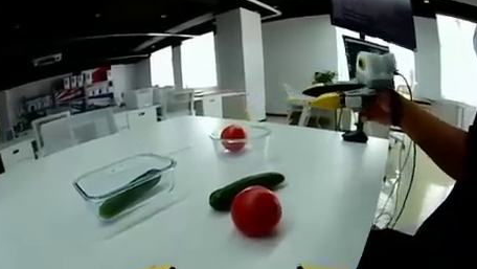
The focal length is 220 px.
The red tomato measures 2.7 inches across.
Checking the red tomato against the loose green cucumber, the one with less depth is the red tomato.
